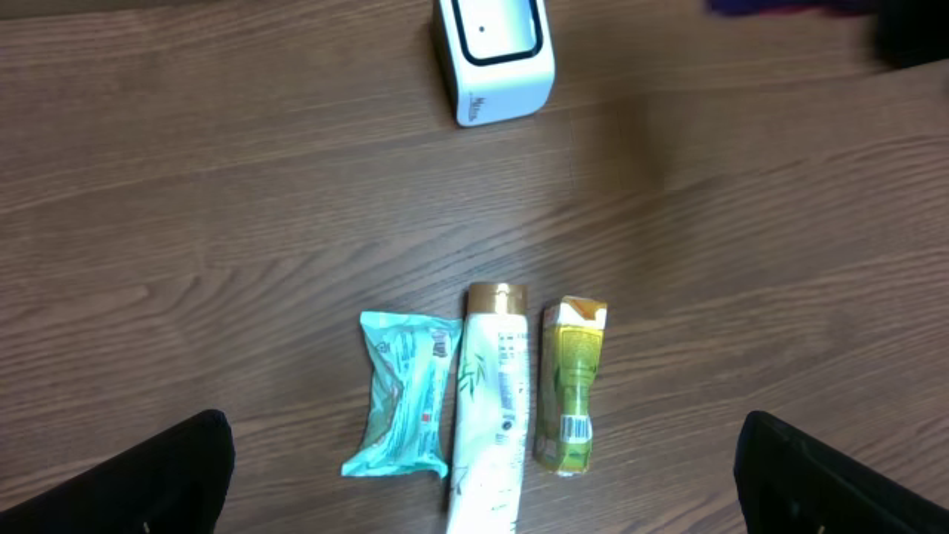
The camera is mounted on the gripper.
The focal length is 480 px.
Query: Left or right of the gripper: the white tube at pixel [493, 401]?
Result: right
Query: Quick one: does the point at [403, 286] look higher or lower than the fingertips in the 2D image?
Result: higher
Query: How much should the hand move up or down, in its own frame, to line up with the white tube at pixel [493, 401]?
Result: 18 cm down
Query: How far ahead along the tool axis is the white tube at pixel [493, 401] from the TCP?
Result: 22 cm
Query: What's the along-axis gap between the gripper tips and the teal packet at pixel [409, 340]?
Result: 25 cm
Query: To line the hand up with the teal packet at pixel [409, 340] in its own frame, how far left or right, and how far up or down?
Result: 5 cm to the left, then 15 cm down
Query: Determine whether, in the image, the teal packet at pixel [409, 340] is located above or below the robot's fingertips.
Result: above
